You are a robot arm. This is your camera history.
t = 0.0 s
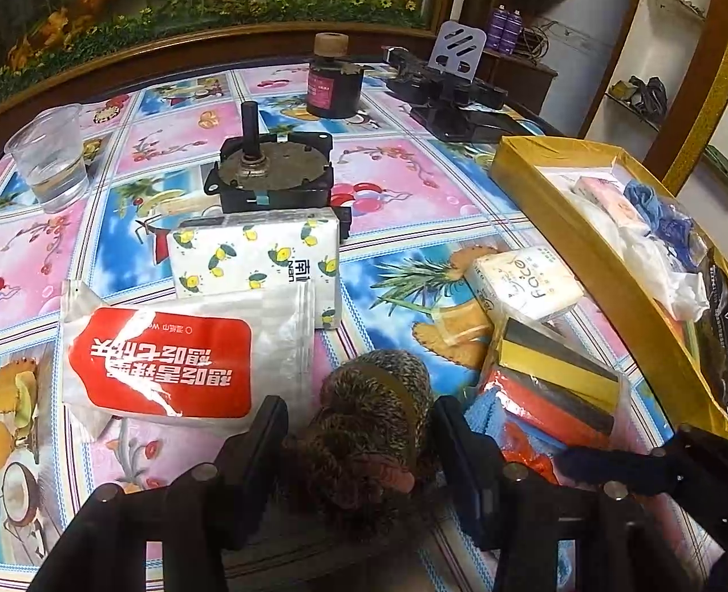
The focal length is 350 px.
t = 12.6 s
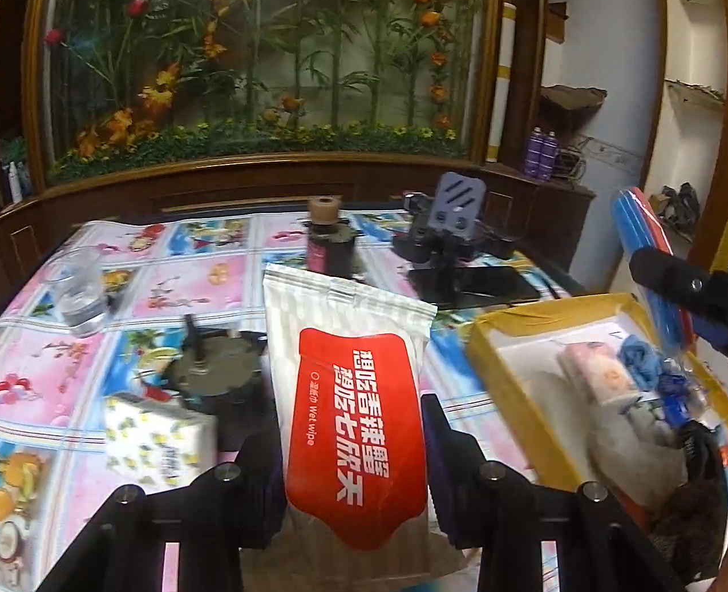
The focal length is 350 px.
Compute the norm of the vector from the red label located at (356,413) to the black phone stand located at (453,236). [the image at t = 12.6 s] around 35.7 cm
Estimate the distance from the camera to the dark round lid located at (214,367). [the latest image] around 19.5 cm
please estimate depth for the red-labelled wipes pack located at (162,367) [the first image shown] around 11.6 cm
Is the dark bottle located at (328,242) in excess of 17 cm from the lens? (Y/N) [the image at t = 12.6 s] Y
